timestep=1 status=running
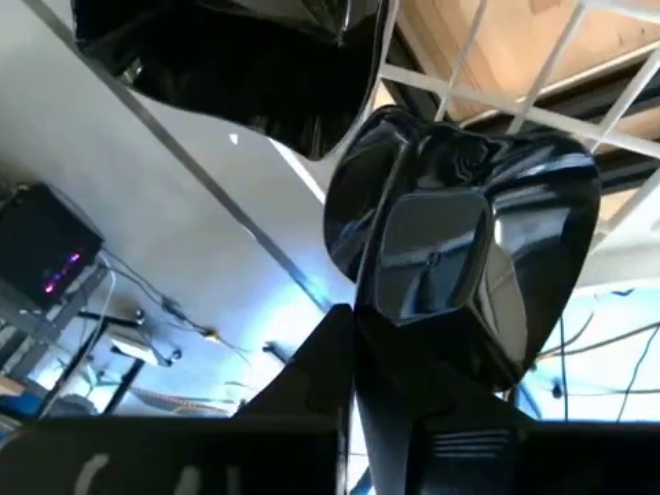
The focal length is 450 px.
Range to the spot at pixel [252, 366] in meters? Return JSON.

{"result_m": 3.19}

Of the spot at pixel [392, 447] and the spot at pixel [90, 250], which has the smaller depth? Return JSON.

{"result": "spot at pixel [392, 447]"}

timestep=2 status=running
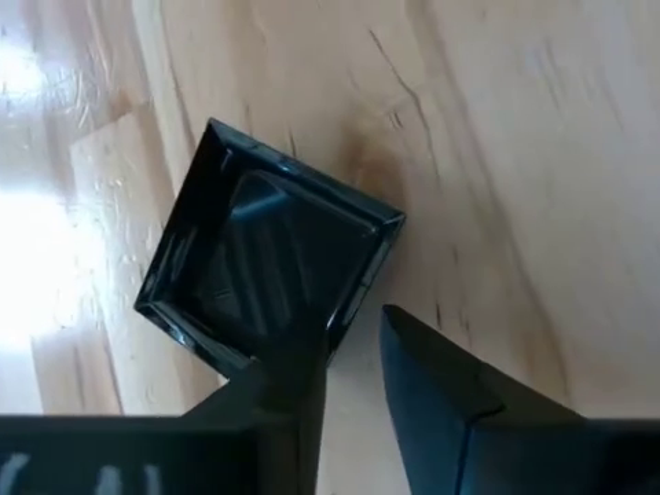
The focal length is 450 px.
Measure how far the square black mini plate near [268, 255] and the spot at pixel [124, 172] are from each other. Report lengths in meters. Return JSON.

{"result_m": 0.07}

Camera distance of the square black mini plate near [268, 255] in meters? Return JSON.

{"result_m": 0.12}

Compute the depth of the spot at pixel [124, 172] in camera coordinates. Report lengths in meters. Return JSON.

{"result_m": 0.15}

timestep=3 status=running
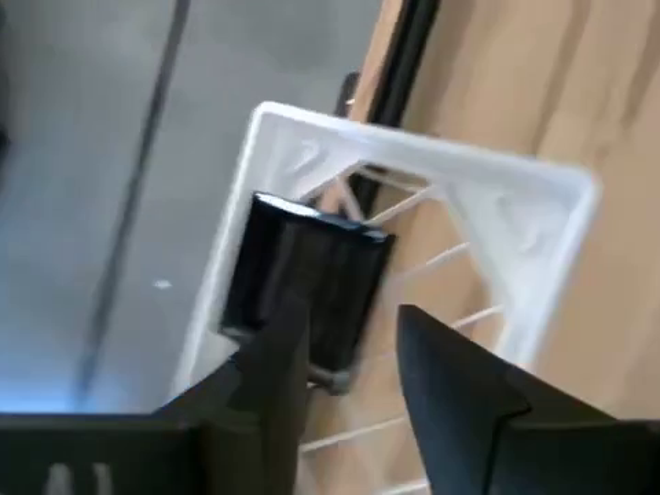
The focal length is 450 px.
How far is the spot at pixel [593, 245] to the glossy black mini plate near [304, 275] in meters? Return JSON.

{"result_m": 0.19}

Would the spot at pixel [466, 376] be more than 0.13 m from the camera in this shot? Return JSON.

{"result": false}

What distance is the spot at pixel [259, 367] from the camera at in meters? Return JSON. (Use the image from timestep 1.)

{"result_m": 3.17}

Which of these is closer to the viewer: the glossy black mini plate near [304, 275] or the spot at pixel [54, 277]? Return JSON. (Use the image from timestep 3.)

{"result": "glossy black mini plate near [304, 275]"}

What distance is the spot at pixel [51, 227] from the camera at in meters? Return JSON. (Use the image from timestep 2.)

{"result_m": 0.17}

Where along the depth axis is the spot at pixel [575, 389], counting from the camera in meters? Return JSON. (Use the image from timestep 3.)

{"result_m": 0.27}

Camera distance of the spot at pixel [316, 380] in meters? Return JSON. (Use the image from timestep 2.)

{"result_m": 0.07}

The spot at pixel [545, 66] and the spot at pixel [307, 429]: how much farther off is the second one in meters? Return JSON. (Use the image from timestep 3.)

{"result_m": 0.07}

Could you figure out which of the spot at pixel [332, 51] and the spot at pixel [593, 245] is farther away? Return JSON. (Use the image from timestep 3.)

{"result": "spot at pixel [332, 51]"}

